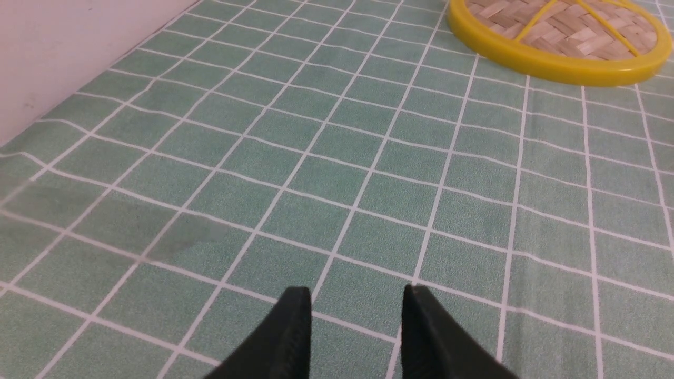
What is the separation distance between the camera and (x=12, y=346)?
22.2cm

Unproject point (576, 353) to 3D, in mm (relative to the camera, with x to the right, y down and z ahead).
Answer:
(119, 80, 241)

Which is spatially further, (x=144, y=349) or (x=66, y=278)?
(x=66, y=278)

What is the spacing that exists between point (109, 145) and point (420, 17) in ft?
1.124

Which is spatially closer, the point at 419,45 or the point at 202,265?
the point at 202,265

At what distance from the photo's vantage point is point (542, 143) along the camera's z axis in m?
0.367

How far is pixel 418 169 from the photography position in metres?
0.334

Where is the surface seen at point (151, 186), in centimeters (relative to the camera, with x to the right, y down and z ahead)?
(-12.0, -0.6, 30.4)

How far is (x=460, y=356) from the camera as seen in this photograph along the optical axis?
3.29 inches

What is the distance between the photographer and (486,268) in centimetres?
27.6

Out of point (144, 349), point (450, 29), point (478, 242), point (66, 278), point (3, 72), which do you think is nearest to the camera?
point (144, 349)

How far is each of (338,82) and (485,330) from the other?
0.805 ft

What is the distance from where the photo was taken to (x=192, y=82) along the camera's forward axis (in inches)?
15.51

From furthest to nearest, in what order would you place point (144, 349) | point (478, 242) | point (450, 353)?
point (478, 242) > point (144, 349) > point (450, 353)

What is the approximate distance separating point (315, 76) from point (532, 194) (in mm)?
204

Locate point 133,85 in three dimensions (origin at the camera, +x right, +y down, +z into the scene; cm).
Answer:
(-16.6, -8.9, 38.5)

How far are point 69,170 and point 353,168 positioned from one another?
185 mm

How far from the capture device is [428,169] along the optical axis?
1.100ft

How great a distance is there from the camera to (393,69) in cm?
43.2

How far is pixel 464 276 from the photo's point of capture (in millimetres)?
271

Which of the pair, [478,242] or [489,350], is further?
[478,242]

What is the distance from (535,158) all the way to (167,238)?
26.2cm

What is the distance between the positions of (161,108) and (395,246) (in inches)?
8.32
